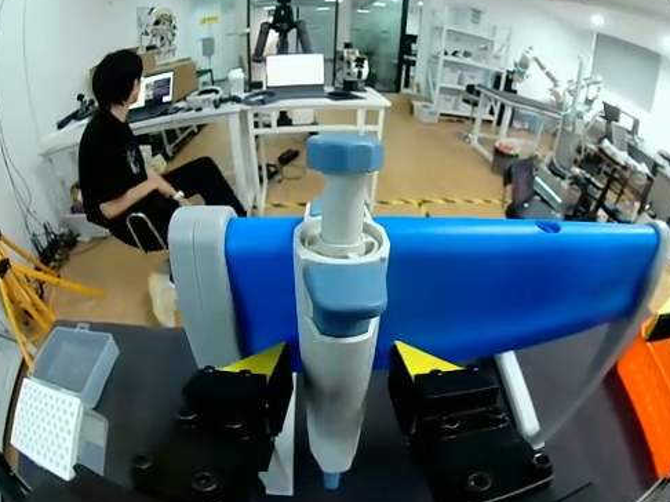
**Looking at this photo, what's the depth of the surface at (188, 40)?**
Depth: 3708 mm.

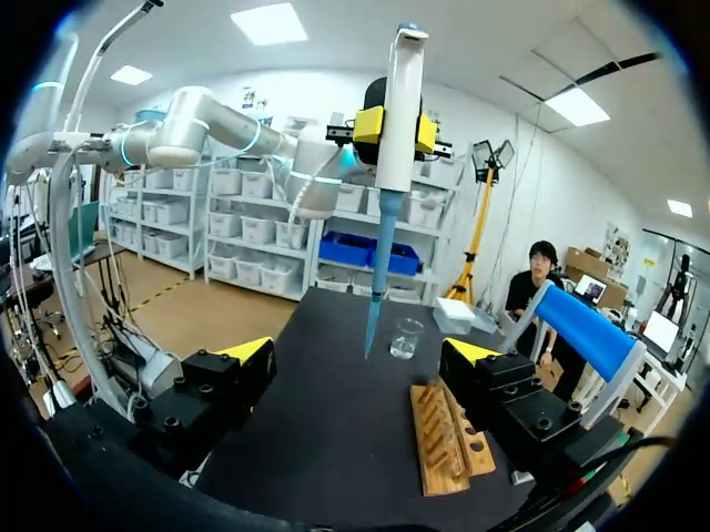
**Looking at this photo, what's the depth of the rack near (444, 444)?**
Depth: 258 mm.

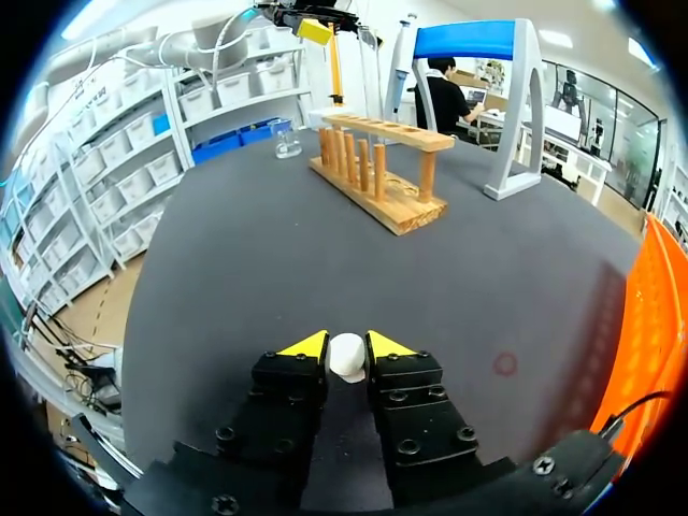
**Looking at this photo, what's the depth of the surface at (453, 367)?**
Depth: 111 mm.

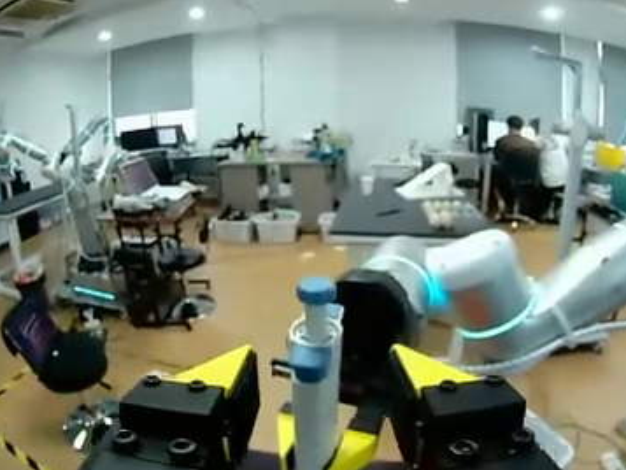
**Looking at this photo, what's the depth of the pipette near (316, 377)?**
Depth: 166 mm.

